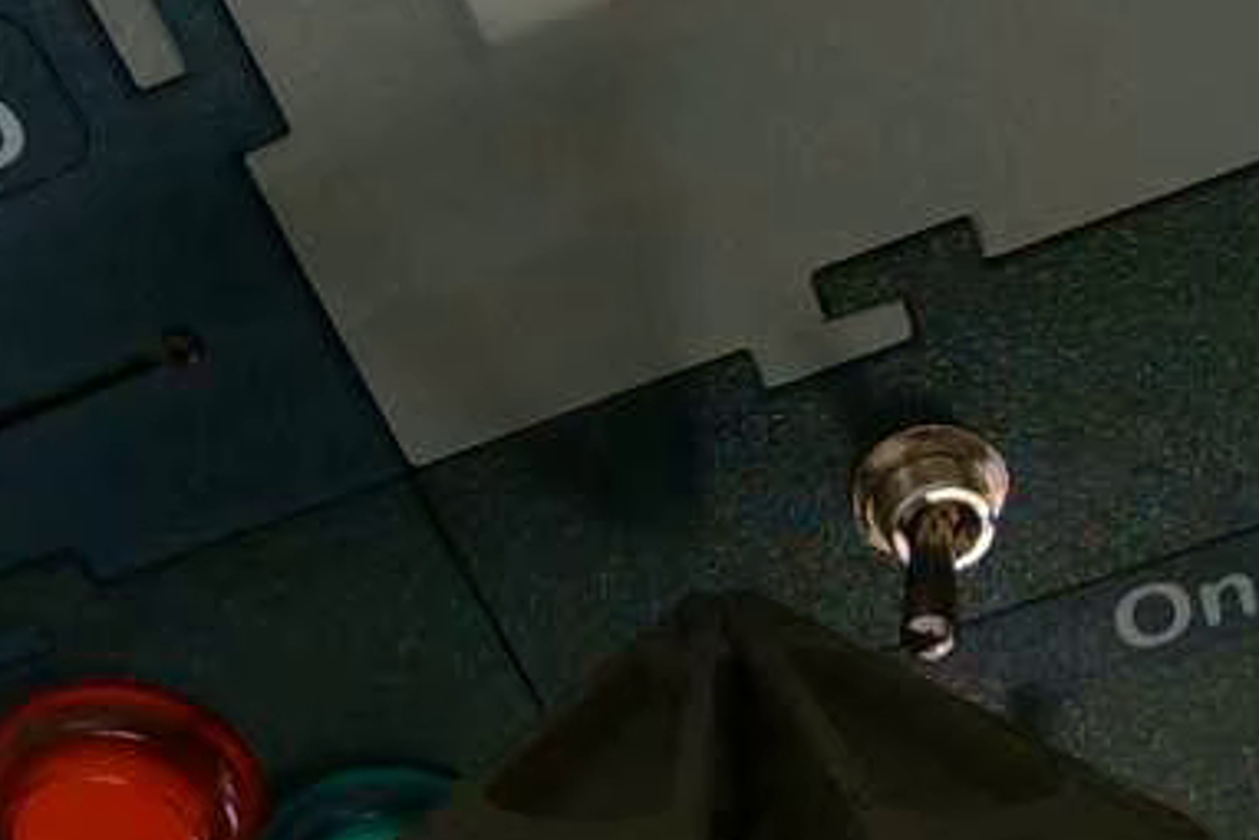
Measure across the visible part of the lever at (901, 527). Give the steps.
Physical span ≈ 1.4 cm
Edges: (855, 512), (984, 555)
Span in the image = √((984 − 855)² + (555 − 512)²) = 136 px
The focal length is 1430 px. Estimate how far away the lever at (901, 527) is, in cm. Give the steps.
Depth = focal length × physical span / span in the image = 1430 × 1.4 / 136 = 14.7 cm
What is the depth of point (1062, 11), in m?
0.129
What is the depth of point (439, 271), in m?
0.137
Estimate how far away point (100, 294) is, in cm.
13.6
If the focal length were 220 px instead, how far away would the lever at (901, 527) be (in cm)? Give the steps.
Depth = focal length × physical span / span in the image = 220 × 1.4 / 136 = 2.3 cm
